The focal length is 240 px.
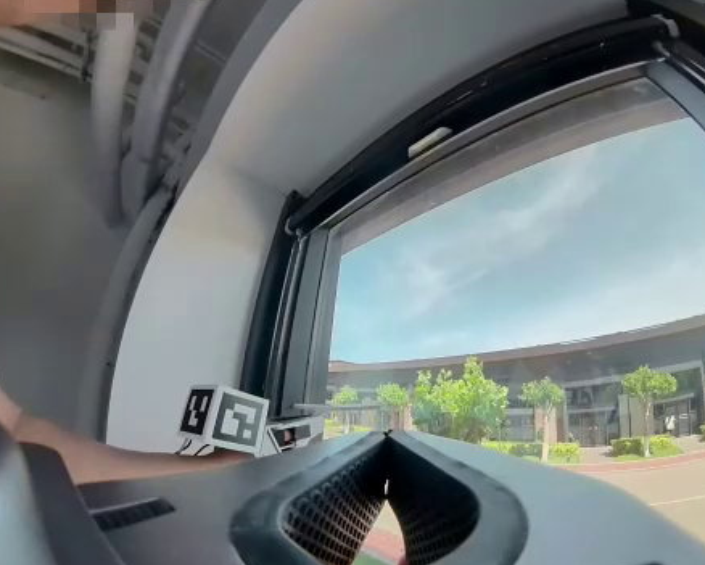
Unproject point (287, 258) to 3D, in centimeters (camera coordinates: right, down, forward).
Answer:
(-16.3, -6.1, 61.1)

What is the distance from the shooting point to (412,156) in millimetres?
378

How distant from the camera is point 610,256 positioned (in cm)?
19.7

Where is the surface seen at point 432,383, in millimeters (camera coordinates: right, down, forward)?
(119, 153, 333)

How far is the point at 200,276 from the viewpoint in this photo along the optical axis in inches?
19.82

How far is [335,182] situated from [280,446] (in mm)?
475

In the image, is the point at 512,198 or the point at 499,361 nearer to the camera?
the point at 499,361

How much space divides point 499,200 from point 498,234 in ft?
0.204

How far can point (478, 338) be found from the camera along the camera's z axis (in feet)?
0.986

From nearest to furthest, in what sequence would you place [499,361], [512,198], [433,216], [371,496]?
[371,496] → [499,361] → [512,198] → [433,216]

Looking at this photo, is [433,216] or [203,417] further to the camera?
[433,216]

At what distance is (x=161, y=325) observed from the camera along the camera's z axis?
1.387ft

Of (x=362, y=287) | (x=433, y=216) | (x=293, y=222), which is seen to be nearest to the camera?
(x=433, y=216)

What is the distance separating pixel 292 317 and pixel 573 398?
20.66 inches

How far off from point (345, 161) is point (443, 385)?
1.813 feet

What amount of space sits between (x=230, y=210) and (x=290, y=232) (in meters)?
0.162

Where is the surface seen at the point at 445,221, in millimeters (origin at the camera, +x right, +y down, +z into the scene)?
(163, -113, 412)

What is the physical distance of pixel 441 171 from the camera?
44.6 centimetres

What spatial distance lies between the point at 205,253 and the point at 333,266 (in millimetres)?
303

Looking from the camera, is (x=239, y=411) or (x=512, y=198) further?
(x=512, y=198)

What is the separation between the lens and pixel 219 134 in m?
0.527

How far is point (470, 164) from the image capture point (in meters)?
0.398

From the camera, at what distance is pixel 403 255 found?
0.462m
